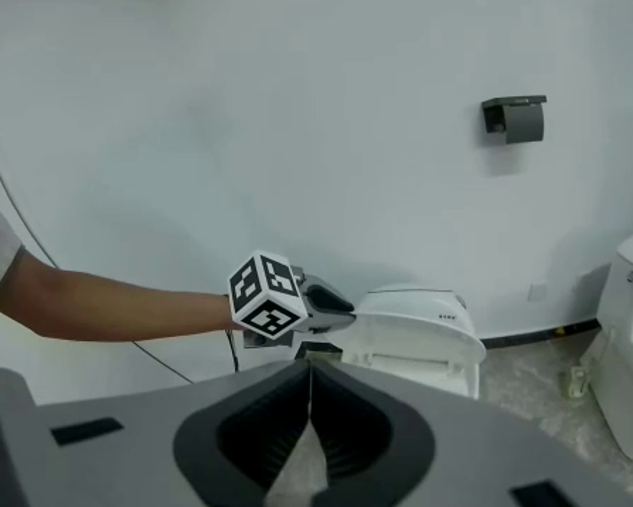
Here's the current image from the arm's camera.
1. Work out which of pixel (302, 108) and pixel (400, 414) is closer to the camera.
pixel (400, 414)
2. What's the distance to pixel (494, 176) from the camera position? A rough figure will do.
~57 cm
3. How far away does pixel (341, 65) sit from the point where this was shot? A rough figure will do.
~56 cm
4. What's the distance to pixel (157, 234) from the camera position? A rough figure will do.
~61 cm
